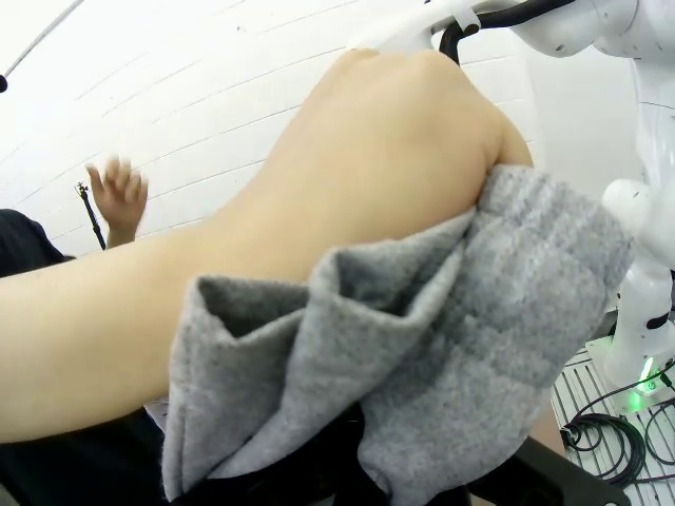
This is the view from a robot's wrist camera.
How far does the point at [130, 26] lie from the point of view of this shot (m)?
1.454
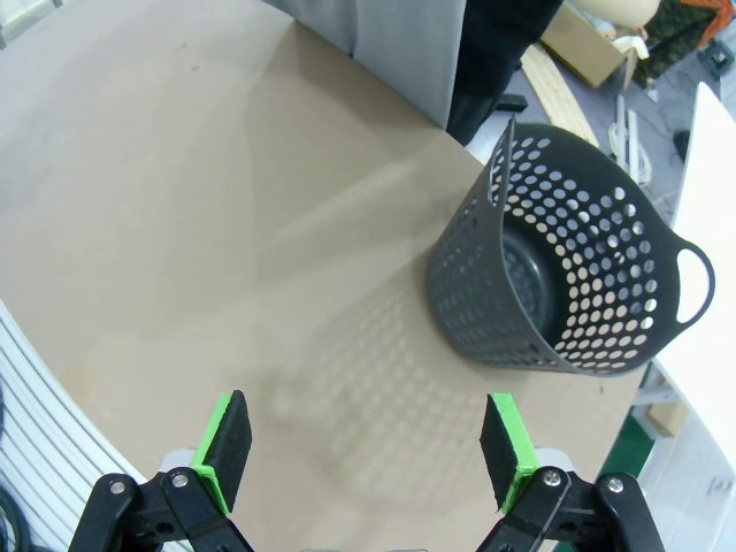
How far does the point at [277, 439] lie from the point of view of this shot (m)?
0.410
